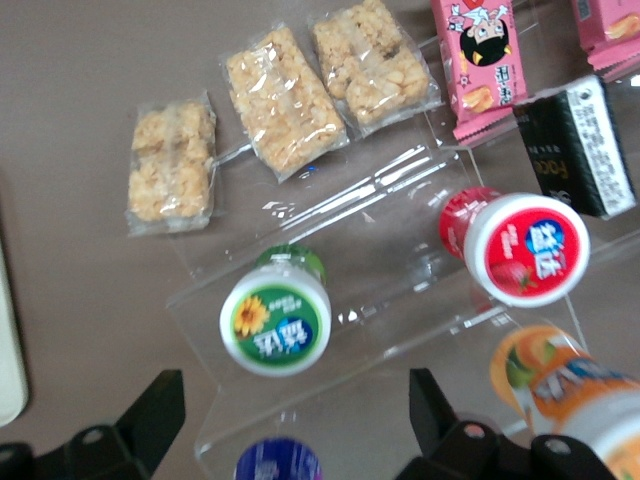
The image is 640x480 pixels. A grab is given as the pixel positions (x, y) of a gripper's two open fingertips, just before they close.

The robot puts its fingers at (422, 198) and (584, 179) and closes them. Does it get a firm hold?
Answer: No

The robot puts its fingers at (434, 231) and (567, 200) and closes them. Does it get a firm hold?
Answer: Yes

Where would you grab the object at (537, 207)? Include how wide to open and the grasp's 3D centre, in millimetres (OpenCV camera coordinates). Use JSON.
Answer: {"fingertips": [[475, 305], [533, 176]], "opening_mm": 77, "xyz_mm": [99, 1, 212]}

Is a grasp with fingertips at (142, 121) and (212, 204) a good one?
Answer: No

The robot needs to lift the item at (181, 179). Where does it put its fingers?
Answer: [[126, 167], [229, 159]]

